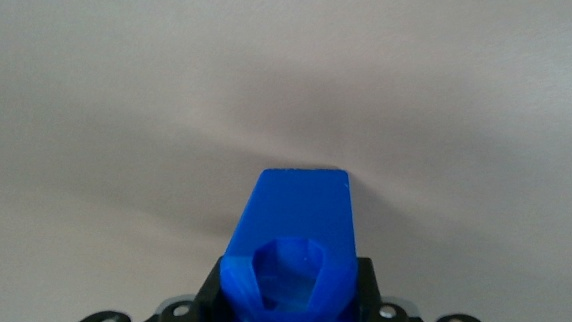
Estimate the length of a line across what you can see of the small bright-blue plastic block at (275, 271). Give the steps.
True span: about 4.4 cm
Opposite edges: (221, 271), (356, 271)
Span in the image = 356 - 221 = 135 px
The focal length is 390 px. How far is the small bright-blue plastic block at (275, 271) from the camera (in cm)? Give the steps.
Depth = focal length * true span / span in the image = 390 * 4.4 / 135 = 12.7 cm
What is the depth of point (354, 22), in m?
0.185
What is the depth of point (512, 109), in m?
0.195
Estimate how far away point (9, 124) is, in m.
0.200
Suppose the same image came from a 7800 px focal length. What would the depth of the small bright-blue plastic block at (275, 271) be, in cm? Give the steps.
Depth = focal length * true span / span in the image = 7800 * 4.4 / 135 = 254.2 cm
